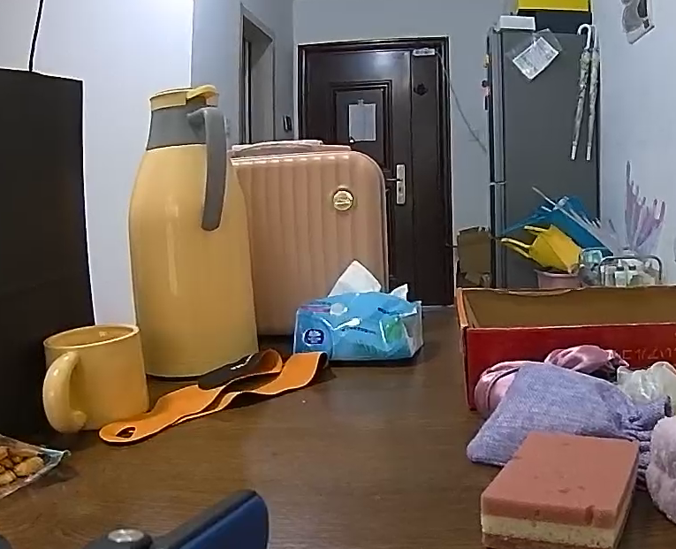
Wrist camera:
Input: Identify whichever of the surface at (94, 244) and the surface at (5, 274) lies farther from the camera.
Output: The surface at (94, 244)
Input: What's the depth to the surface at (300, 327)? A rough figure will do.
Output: 72 centimetres
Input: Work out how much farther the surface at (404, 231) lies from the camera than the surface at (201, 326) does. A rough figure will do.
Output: 445 centimetres
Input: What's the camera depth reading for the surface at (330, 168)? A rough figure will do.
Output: 82 centimetres
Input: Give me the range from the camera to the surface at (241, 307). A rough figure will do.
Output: 74 centimetres
